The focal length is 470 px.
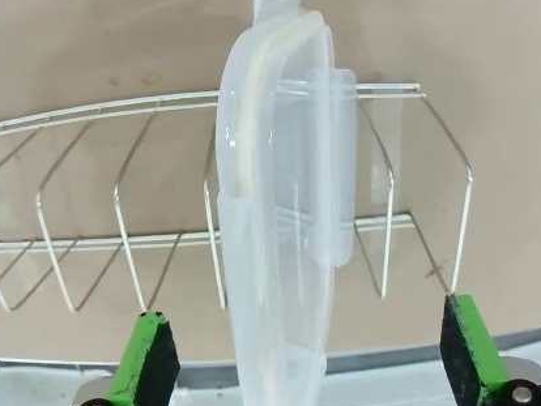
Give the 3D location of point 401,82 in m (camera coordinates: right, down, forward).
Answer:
(0.074, -0.069, 0.258)

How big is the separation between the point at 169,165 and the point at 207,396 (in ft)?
4.736

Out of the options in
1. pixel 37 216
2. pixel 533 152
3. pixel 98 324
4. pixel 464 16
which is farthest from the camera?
pixel 98 324

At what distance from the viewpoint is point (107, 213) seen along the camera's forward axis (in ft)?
0.995

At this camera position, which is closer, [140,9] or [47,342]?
[140,9]

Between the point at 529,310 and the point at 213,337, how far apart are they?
24.5 centimetres

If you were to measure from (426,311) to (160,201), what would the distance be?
0.202 metres

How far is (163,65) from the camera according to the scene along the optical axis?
0.262 m

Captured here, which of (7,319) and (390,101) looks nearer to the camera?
(390,101)

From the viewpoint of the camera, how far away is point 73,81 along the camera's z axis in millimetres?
267

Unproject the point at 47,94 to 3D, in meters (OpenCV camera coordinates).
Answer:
(-0.140, -0.067, 0.271)

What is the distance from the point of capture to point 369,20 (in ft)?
0.800

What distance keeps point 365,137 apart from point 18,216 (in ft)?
0.796

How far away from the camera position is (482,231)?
297mm

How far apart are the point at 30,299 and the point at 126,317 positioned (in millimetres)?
83

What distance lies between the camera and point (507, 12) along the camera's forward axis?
0.768 ft

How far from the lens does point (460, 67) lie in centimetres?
25.1

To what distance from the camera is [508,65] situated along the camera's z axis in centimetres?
24.8

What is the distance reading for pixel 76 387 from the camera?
157.2 cm

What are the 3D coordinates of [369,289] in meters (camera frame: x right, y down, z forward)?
(0.067, 0.060, 0.320)

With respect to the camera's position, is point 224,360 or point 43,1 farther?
point 224,360

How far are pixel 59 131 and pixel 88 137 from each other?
0.068ft

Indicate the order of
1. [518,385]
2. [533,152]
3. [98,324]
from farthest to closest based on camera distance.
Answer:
[98,324] > [533,152] > [518,385]
